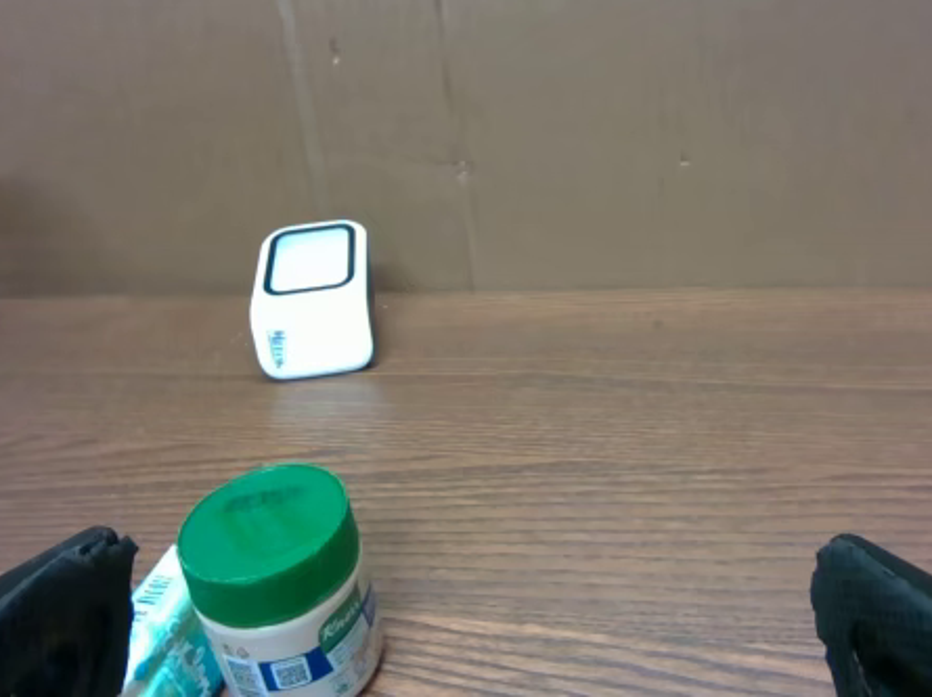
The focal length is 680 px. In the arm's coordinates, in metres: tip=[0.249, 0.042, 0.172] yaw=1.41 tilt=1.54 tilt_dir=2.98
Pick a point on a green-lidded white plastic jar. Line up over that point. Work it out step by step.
Green-lidded white plastic jar: pixel (271, 543)
Going straight down, the gripper lands: below the image
Error right in the image ≈ -0.092 m
Error up in the image ≈ 0.118 m
Image right, in the arm's axes = (cos(yaw), sin(yaw)) = (cos(1.41), sin(1.41)) = (0.160, 0.987)
Image up, in the arm's axes = (-sin(yaw), cos(yaw)) = (-0.987, 0.160)
Move = error right * image right + error up * image up = -0.092 * (0.160, 0.987) + 0.118 * (-0.987, 0.160) = (-0.131, -0.072) m
New position = tip + move = (0.249, 0.042) + (-0.131, -0.072) = (0.118, -0.030) m
Distance to move = sqrt((-0.131)^2 + (-0.072)^2) = 0.149 m
Lined up already (within 0.02 m)? 0.149 >= 0.02, so no
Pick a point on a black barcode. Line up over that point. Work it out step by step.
Black barcode: pixel (237, 666)
Going straight down, the gripper lands: below the image
Error right in the image ≈ -0.109 m
Error up in the image ≈ 0.099 m
Image right, in the arm's axes = (cos(yaw), sin(yaw)) = (cos(1.41), sin(1.41)) = (0.160, 0.987)
Image up, in the arm's axes = (-sin(yaw), cos(yaw)) = (-0.987, 0.160)
Move = error right * image right + error up * image up = -0.109 * (0.160, 0.987) + 0.099 * (-0.987, 0.160) = (-0.115, -0.092) m
New position = tip + move = (0.249, 0.042) + (-0.115, -0.092) = (0.134, -0.050) m
Distance to move = sqrt((-0.115)^2 + (-0.092)^2) = 0.147 m
Lined up already (within 0.02 m)? 0.147 >= 0.02, so no
